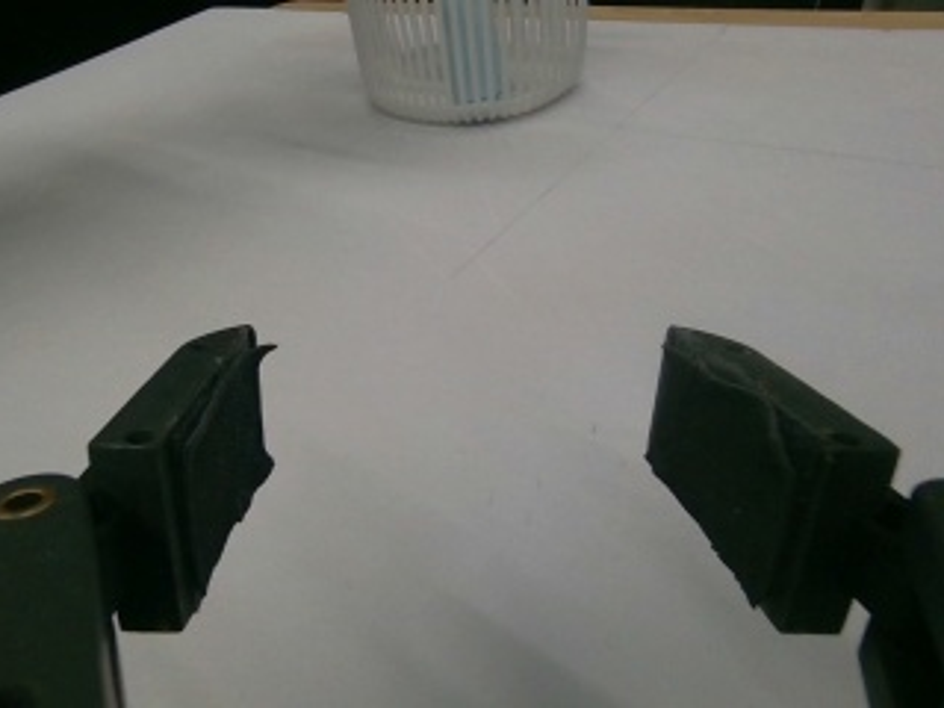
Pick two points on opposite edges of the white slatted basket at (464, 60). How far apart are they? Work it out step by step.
True span: about 11.8 cm
Edge pixels: (358, 61), (582, 61)
Span in the image = 582 - 358 = 224 px
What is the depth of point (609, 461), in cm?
16.2
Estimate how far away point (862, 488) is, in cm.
6.8
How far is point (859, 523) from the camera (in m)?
0.070
